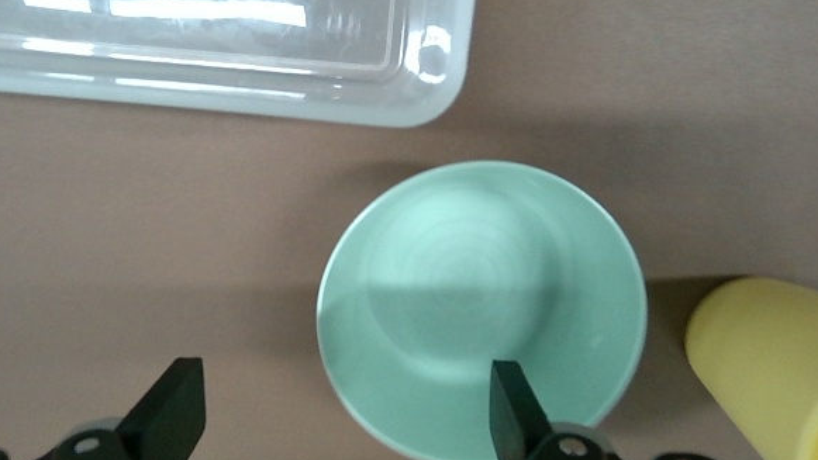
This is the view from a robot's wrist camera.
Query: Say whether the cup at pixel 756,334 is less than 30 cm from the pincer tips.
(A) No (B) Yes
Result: B
